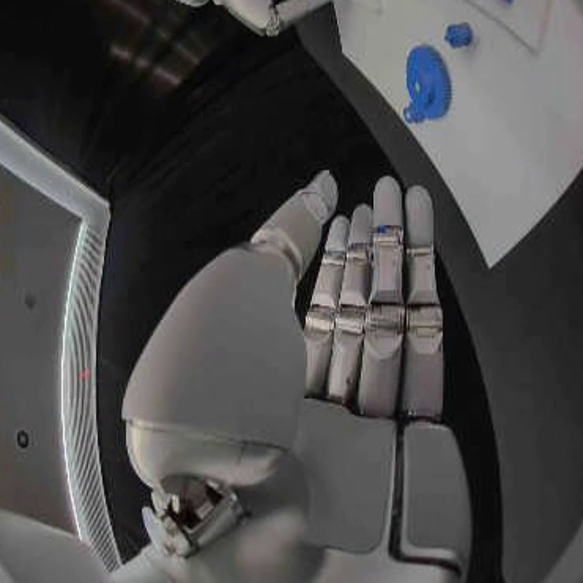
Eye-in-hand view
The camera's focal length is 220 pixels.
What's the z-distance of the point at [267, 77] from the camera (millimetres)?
Approximately 948 mm.

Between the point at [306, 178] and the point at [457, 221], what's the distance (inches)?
It's about 23.9 in.

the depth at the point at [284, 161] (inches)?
31.6 in, roughly.

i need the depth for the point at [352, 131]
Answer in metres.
0.712 m.

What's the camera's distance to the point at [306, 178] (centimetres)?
74.7 cm or so.

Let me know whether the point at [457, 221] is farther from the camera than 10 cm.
yes

